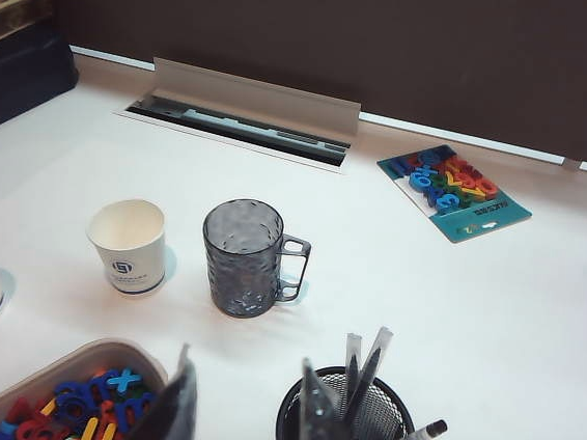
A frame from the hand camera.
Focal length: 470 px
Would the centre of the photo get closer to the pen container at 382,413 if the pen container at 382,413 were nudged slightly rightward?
no
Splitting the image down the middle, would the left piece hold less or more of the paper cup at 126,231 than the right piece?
more
